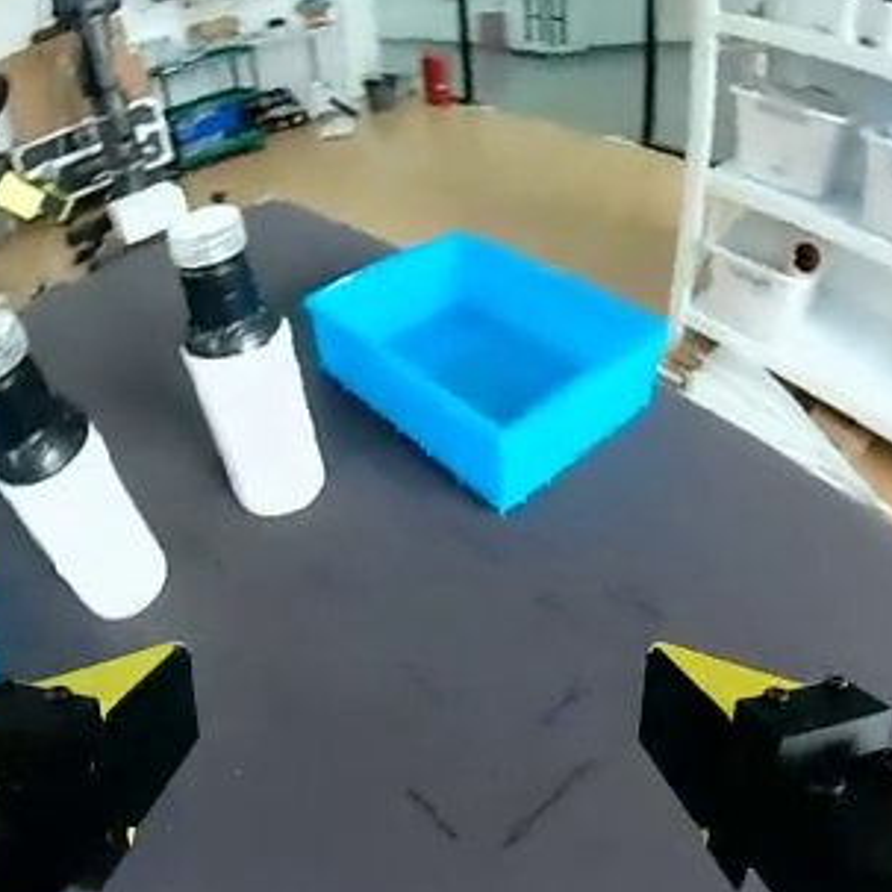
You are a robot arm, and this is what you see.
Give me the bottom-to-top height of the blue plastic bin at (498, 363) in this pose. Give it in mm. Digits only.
74
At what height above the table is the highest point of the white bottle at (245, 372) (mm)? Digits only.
194
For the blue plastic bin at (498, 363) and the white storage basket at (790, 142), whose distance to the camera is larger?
white storage basket
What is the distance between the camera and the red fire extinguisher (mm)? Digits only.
4052
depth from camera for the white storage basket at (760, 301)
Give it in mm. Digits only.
1428
